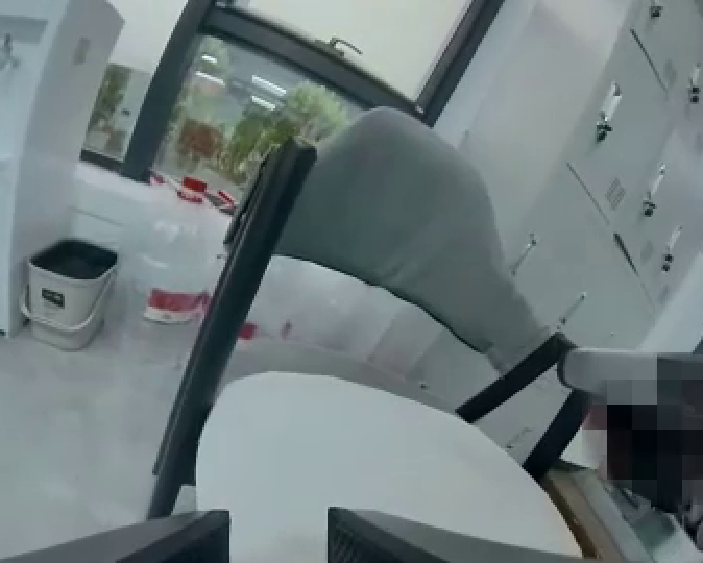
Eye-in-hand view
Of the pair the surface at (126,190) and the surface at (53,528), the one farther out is the surface at (126,190).
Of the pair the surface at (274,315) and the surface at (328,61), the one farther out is the surface at (328,61).
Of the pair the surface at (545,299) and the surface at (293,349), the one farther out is the surface at (545,299).
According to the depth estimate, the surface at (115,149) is 1.046 meters from the camera.
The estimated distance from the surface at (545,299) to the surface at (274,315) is 0.755 meters.
